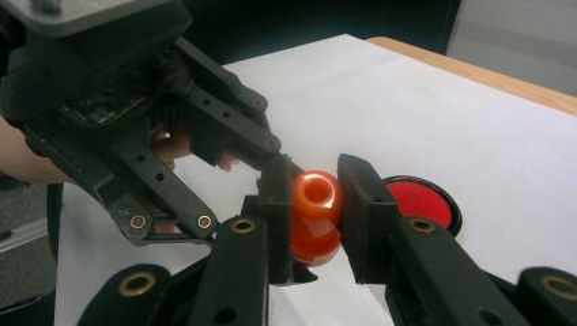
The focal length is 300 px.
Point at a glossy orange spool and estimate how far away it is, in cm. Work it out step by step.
Pixel: (317, 189)
Opposite edges: (318, 171), (318, 264)
Apparent span = 264 - 171 = 93 px
Physical span ≈ 3.0 cm
Distance from the camera = focal length * physical span / apparent span = 300 * 3.0 / 93 = 9.7 cm
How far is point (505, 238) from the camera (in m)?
0.207
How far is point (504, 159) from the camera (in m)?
0.272
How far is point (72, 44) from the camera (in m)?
0.076
